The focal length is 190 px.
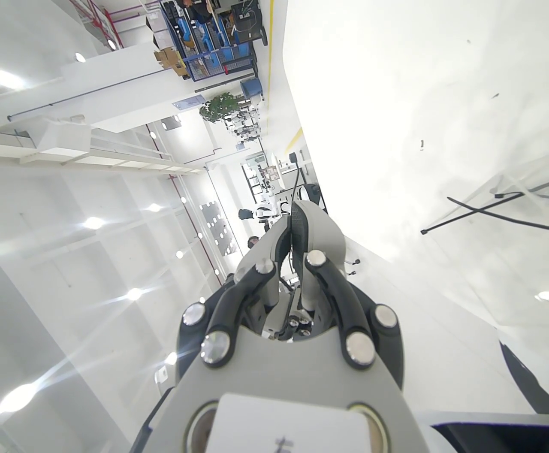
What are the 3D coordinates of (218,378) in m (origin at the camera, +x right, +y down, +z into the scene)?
(-0.020, 0.046, 0.053)

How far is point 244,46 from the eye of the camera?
4075 mm

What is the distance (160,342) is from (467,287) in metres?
5.72

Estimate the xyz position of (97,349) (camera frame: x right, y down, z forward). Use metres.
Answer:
(-3.330, 2.361, 3.274)

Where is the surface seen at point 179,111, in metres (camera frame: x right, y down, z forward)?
(-2.852, -2.561, 4.877)

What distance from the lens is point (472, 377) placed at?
1.18 meters

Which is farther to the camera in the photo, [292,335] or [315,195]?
[315,195]

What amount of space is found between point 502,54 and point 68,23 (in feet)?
24.91

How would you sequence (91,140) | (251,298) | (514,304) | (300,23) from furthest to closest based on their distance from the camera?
(91,140)
(300,23)
(514,304)
(251,298)

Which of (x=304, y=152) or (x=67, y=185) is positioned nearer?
(x=304, y=152)

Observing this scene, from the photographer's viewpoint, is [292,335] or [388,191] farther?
[388,191]

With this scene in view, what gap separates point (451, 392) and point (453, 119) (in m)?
2.21

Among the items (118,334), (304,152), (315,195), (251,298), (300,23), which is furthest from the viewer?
(118,334)

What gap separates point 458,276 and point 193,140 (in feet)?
24.30

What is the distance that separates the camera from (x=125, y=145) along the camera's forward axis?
505.2 cm

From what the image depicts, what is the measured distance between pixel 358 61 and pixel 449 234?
25.6 cm

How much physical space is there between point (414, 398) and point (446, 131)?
10.212 feet

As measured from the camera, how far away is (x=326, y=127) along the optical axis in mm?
450

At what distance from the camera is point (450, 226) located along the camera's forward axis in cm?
21.7

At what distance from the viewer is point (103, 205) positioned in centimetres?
431.6

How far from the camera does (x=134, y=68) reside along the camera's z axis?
4.22 metres

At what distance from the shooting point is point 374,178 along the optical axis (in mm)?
334

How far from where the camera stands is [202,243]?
6.67 metres
